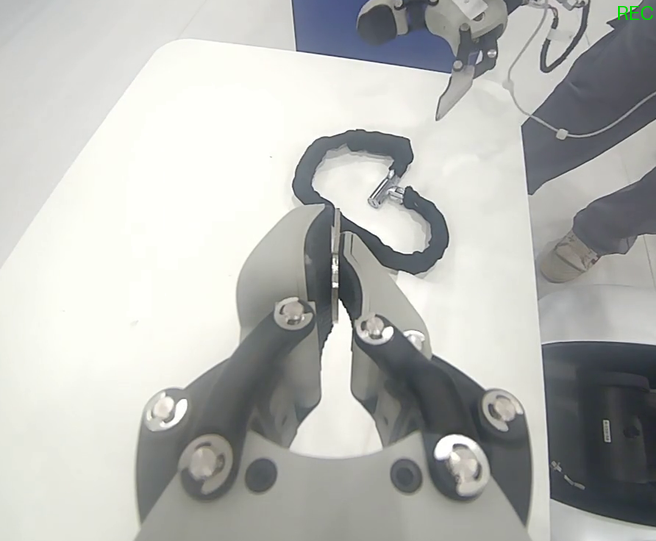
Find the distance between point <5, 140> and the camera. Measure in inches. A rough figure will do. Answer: 51 inches
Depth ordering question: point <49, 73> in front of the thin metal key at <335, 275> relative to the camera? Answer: no
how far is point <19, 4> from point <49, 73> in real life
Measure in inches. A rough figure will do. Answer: 31 inches
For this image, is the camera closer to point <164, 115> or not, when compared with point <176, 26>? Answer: yes
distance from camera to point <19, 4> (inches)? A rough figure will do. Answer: 67 inches
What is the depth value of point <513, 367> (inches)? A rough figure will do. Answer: 14 inches
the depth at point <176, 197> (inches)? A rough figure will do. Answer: 17 inches
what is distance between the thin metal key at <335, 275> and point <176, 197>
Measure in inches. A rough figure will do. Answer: 15 inches
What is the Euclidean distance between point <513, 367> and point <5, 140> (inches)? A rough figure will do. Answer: 72 inches
